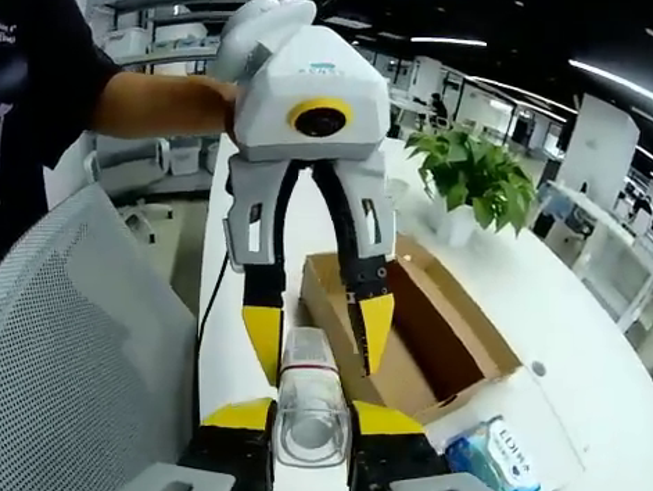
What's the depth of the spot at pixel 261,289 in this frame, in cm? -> Roughly 15 centimeters from the viewpoint.
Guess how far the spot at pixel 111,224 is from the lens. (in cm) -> Around 27 centimeters.
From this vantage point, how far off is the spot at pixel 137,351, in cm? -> It's roughly 26 centimeters from the lens.
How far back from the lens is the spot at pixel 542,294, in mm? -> The spot at pixel 542,294 sits about 654 millimeters away.
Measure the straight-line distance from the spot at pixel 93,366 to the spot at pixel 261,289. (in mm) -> Around 200 millimeters, point to point.
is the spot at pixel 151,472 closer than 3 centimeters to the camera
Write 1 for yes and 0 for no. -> 0
